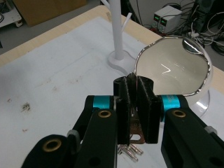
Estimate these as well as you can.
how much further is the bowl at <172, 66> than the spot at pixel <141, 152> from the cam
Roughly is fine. approximately 0.05 metres
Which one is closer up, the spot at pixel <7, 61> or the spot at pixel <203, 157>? the spot at pixel <203, 157>
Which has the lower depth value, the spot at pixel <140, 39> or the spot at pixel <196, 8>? the spot at pixel <140, 39>
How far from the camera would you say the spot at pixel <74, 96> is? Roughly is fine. approximately 0.35 metres
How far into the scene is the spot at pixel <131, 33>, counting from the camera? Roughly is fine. approximately 0.49 metres
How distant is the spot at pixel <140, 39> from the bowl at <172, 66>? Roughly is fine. approximately 0.18 metres
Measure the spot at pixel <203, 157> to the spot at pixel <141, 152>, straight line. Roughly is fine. approximately 0.24 metres
